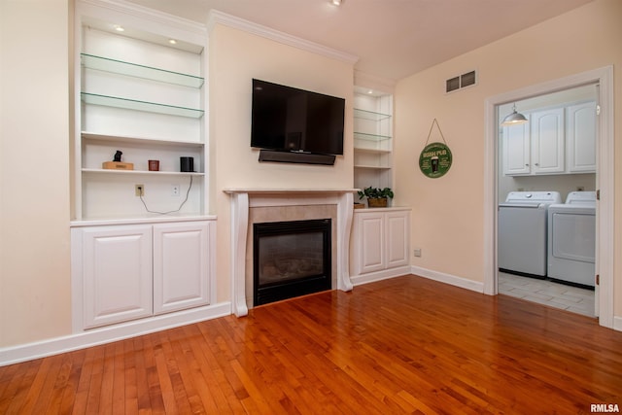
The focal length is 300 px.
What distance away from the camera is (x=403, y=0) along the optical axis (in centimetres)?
250

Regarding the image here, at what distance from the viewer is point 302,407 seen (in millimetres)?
1575

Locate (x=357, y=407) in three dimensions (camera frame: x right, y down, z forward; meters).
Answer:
(0.24, 1.06, 1.57)

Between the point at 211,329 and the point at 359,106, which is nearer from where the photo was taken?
the point at 211,329

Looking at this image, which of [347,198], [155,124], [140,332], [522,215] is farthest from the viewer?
[522,215]

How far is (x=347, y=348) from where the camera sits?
2.17 meters

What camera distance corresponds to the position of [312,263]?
340 centimetres

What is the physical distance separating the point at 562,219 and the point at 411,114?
2.31m

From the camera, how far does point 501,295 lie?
3.29 m

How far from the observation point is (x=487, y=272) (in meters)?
3.33

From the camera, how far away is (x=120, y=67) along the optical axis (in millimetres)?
2674

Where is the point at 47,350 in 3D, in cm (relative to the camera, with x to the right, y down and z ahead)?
(-188, 102, 211)

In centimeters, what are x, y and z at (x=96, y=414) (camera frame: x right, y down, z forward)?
(-111, 107, 153)

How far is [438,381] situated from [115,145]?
318 centimetres

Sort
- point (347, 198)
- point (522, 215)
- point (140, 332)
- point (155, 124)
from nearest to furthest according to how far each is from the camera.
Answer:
point (140, 332) → point (155, 124) → point (347, 198) → point (522, 215)

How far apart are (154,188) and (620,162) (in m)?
4.09

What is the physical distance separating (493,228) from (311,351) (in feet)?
8.13

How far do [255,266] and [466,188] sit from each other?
8.61 ft

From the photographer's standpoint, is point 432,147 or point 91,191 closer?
point 91,191

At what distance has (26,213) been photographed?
2.04m

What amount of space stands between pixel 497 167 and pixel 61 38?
4.13 meters

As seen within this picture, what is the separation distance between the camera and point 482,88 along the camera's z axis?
11.0 feet

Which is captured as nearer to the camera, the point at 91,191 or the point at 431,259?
the point at 91,191
